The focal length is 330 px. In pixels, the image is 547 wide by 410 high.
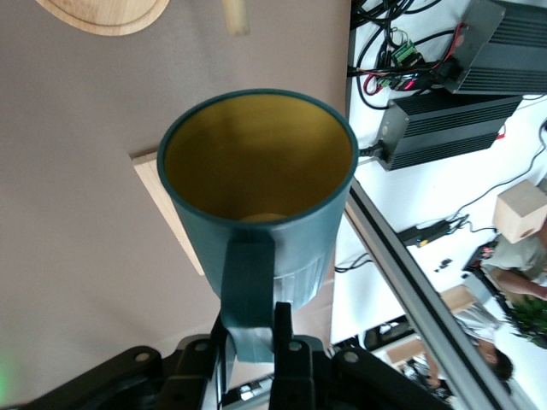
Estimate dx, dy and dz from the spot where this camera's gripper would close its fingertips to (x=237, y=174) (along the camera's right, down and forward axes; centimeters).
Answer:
(-1.2, -8.1, 2.4)

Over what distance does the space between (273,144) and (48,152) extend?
1.187 feet

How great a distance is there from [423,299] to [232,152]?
1.186 feet

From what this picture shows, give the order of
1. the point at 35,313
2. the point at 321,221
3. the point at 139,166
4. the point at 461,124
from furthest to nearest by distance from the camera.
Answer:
1. the point at 35,313
2. the point at 461,124
3. the point at 139,166
4. the point at 321,221

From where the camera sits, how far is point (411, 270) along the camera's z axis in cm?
45.2

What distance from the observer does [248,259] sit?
0.375 feet

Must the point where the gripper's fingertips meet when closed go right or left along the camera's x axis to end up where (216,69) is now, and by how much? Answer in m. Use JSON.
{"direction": "left", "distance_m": 0.063}

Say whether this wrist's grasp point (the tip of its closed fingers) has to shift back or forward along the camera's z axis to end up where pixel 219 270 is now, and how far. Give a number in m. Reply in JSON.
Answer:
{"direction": "back", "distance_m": 0.022}

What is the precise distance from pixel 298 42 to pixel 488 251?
4.095ft

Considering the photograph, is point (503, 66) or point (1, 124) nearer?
point (1, 124)

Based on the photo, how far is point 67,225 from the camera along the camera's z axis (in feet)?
1.63

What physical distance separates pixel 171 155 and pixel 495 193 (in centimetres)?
107.8

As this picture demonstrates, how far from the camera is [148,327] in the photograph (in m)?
0.82

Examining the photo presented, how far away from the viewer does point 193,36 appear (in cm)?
36.7

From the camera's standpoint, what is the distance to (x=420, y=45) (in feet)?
1.61

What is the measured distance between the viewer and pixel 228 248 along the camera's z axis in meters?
0.12

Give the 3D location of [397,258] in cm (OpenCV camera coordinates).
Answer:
(17.1, 7.0, 46.6)

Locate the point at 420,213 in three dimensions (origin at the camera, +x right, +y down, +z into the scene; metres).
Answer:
(0.391, 0.012, 0.893)

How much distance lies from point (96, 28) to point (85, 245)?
35.3cm

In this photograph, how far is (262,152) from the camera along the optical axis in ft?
0.60

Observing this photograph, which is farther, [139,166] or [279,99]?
[139,166]

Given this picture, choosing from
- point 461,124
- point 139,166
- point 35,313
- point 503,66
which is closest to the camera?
point 139,166

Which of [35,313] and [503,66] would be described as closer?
[503,66]

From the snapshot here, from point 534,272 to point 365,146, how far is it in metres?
1.46

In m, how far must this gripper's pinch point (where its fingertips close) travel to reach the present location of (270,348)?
0.04

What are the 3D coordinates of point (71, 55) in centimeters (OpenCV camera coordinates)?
(-21.2, -15.8, 33.9)

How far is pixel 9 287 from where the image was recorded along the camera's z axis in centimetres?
55.2
